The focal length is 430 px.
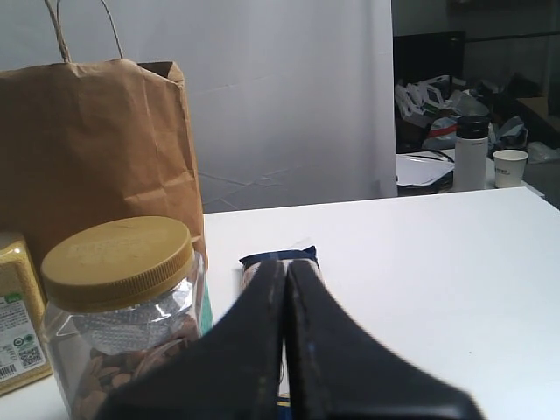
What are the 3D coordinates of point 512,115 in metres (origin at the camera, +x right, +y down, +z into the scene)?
(1.767, -0.581, 3.305)

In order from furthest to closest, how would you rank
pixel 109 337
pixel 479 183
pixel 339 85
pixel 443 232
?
1. pixel 479 183
2. pixel 339 85
3. pixel 443 232
4. pixel 109 337

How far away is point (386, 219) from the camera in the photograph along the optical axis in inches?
25.23

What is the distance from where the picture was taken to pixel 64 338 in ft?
0.889

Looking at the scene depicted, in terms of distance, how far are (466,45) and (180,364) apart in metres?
3.818

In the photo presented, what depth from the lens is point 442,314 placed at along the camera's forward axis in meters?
0.437

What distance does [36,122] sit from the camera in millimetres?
396

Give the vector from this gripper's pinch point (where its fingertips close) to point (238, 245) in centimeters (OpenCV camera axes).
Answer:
(-5.9, 4.1, 48.3)

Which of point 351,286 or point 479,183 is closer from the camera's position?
point 351,286

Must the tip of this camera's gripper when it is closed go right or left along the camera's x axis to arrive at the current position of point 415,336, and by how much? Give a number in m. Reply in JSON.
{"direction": "right", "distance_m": 0.127}

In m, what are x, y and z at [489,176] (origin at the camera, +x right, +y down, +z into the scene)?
(0.545, -0.042, 1.128)

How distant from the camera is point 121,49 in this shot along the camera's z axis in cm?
83.8

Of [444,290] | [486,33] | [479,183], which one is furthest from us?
[486,33]

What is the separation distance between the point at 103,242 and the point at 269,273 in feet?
0.738

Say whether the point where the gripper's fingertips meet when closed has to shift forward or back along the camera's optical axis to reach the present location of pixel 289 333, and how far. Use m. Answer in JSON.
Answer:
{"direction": "back", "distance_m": 0.020}

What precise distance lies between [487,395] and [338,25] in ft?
2.193

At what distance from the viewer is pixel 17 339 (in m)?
0.380

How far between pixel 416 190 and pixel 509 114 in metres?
2.748

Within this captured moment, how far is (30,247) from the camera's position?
42.8 centimetres

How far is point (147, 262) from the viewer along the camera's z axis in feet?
0.874

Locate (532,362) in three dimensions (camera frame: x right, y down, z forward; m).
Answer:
(0.216, 0.146, 0.372)

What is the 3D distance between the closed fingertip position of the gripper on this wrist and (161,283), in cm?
16.8

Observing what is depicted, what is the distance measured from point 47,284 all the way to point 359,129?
0.718 meters

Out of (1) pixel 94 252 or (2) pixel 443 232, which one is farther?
(2) pixel 443 232

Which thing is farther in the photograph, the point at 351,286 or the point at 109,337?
the point at 351,286

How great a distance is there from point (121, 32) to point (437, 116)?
2.814 metres

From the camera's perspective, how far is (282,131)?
91.2 centimetres
